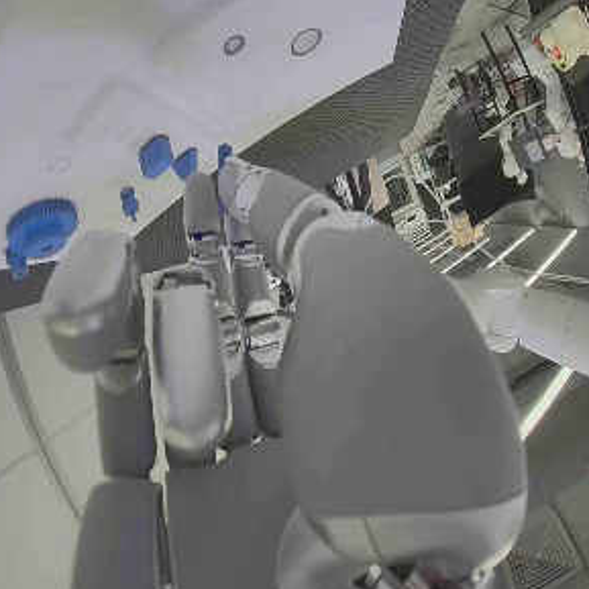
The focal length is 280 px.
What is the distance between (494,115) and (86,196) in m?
3.16

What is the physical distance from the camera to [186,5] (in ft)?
0.30

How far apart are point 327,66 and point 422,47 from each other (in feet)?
0.42

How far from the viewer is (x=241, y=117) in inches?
8.14

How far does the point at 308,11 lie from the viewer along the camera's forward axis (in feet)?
0.42

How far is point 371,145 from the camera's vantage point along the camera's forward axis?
1.684 feet

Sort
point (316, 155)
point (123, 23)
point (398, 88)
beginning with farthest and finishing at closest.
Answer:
point (316, 155) → point (398, 88) → point (123, 23)

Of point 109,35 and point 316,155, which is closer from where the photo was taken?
point 109,35

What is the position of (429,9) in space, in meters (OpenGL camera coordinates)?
(0.113, 0.192, -0.162)

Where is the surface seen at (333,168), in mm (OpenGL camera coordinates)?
(79, 207, -530)

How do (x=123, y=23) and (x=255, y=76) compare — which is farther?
(x=255, y=76)

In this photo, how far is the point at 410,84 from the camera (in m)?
0.30

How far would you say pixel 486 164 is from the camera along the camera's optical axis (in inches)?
102.73

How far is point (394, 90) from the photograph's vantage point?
0.995ft

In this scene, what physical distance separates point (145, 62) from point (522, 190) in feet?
13.87

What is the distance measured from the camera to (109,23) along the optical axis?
0.08 m

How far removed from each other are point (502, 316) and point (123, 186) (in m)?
0.52

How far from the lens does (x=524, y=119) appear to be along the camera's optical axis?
5.987 ft

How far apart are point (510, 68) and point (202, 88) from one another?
3.16 m

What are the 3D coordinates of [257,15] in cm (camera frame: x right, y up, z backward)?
(-2.1, 12.0, -11.6)

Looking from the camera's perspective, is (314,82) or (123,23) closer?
(123,23)

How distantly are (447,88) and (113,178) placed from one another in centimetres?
298.9

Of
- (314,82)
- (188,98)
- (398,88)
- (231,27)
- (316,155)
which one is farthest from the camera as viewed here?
(316,155)
